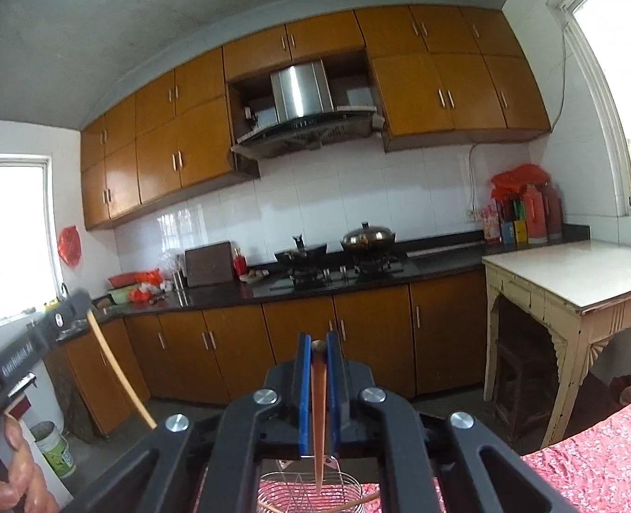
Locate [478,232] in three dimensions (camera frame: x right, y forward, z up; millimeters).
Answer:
(1097, 1696, 176)

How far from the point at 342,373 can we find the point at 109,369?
2042 mm

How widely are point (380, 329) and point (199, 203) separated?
5.250 ft

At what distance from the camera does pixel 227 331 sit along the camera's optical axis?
1498 millimetres

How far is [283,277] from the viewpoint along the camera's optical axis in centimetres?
174.1

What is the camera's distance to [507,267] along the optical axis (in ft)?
3.01

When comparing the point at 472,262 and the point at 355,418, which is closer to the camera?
the point at 355,418

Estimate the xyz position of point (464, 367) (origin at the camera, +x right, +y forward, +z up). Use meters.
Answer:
(0.805, 1.306, -0.588)

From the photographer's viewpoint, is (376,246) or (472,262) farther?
(376,246)

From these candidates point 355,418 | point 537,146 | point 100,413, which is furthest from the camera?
point 537,146

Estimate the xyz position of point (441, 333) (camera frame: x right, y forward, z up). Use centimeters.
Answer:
(63.6, 130.0, -38.3)

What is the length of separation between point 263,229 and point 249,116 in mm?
816

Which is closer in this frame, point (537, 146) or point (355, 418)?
point (355, 418)

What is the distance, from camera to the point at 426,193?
1.75m

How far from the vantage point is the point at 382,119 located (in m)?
1.42

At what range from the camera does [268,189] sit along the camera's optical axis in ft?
6.37

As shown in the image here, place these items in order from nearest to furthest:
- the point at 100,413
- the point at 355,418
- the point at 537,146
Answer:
the point at 355,418
the point at 100,413
the point at 537,146

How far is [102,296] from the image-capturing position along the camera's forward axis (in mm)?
2019

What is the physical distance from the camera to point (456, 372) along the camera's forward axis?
51.94 inches

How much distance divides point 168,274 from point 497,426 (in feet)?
7.98

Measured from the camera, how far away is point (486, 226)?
1623 millimetres

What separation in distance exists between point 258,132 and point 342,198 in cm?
71.2

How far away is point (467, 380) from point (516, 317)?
0.46 metres
